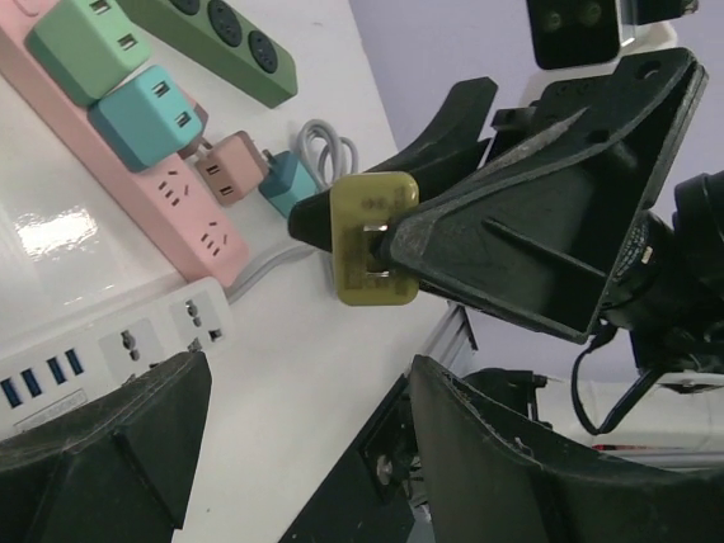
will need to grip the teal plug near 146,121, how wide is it That'd be about 1.9in.
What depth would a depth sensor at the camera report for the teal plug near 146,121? I'd estimate 10.1in.
